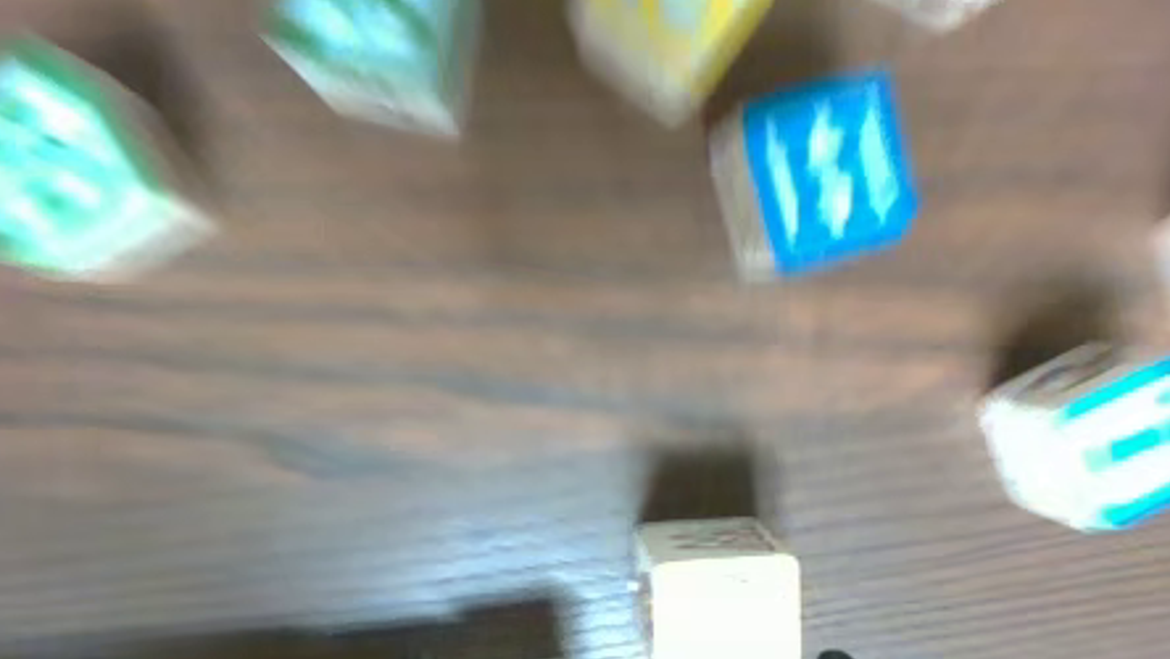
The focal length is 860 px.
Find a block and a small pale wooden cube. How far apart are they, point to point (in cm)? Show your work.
Block: at (1100, 425), depth ≈ 18.4 cm
Small pale wooden cube: at (720, 573), depth ≈ 17.9 cm
Gap across the image ≈ 8.8 cm
Depth gap = 18.4 - 17.9 = 0.5 cm
Straight-line distance = √(gap across the image² + depth gap²) = √(8.8² + 0.5²) = 8.8 cm
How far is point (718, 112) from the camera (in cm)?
19.8
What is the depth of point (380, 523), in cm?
20.1
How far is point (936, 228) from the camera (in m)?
0.207
